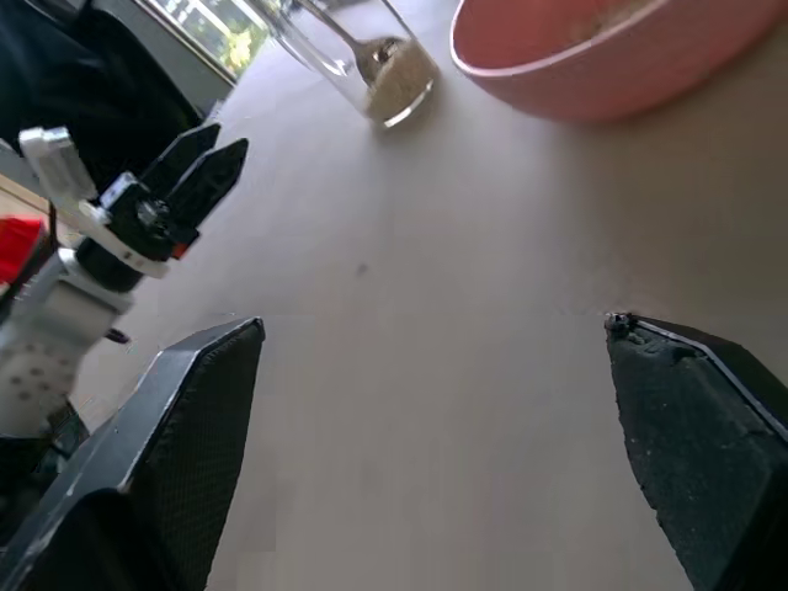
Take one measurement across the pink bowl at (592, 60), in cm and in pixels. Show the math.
True size ~ 9.3 cm
Endpoints: (454, 60), (728, 60)
Size in pixels = 728 - 454 = 274 px
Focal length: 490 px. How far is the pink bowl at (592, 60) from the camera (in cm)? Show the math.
Depth = focal length * true size / size in pixels = 490 * 9.3 / 274 = 16.6 cm
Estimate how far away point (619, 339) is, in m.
0.094
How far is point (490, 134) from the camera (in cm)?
25.1
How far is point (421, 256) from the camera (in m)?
0.239
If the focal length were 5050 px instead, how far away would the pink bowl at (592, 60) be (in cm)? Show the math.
Depth = focal length * true size / size in pixels = 5050 * 9.3 / 274 = 171.4 cm
